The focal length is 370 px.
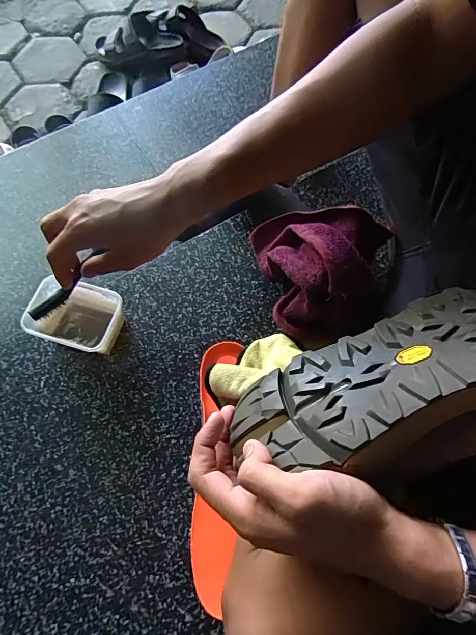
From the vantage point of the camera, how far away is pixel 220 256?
0.54m

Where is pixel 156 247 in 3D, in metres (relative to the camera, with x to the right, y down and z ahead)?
(-0.076, -0.065, 0.348)

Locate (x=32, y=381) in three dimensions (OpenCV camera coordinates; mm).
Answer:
(-264, 82, 472)

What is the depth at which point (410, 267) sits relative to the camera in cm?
41.5

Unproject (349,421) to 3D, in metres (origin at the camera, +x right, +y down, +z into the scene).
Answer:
(0.073, 0.068, 0.239)

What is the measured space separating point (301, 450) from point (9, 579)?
38.3 centimetres

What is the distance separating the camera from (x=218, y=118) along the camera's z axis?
0.86 meters

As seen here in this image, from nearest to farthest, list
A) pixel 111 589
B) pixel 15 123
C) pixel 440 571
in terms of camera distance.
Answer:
1. pixel 440 571
2. pixel 111 589
3. pixel 15 123

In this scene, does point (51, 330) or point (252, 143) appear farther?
point (51, 330)

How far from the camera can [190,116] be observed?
0.87 metres

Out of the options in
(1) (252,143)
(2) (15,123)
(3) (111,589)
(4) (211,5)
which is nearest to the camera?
(1) (252,143)

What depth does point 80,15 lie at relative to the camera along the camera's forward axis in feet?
4.15

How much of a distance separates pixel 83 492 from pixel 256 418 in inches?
10.98

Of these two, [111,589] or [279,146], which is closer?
[279,146]

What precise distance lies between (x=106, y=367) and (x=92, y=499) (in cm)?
15.7

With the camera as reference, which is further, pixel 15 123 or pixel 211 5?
pixel 211 5

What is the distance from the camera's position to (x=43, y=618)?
1.233 feet

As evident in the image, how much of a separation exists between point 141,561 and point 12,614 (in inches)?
5.54

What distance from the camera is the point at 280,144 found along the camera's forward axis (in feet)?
1.05

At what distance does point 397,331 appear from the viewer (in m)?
0.29

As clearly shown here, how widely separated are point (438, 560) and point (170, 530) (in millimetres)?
299

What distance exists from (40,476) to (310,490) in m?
0.37

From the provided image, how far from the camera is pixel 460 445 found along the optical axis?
0.26m
